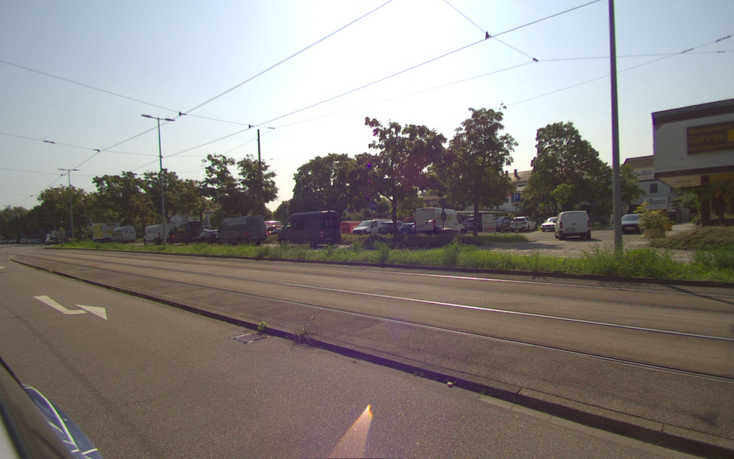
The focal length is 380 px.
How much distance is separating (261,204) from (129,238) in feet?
109

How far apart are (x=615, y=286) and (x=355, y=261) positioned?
8227 mm

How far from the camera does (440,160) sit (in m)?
25.5

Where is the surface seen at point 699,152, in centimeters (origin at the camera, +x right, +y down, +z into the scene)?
(1809, -396, 2042)

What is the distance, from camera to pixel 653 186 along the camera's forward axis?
64899 mm

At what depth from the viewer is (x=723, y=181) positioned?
2138cm

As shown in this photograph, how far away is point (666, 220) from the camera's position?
832 inches

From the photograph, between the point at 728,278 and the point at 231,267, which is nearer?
the point at 728,278

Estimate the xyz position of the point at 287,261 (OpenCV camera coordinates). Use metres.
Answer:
(-3.23, 1.44, 16.77)

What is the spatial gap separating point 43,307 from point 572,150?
5238 cm

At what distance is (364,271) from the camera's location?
12957 millimetres

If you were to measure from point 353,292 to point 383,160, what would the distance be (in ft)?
65.3

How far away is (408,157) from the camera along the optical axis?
90.5 feet

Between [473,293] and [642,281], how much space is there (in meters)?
3.63

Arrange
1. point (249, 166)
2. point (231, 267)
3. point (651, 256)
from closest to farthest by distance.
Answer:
point (651, 256) → point (231, 267) → point (249, 166)

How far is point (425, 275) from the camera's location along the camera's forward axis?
11.1 meters

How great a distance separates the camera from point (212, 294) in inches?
388

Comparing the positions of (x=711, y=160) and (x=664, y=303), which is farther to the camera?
(x=711, y=160)

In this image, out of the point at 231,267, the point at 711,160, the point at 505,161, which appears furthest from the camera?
the point at 505,161

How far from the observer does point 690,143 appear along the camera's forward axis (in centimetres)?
2064

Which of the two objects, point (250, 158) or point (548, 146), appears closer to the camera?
point (250, 158)

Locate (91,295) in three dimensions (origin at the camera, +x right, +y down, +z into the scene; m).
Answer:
(-7.85, 1.89, 11.10)

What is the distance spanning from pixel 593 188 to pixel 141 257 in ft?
193
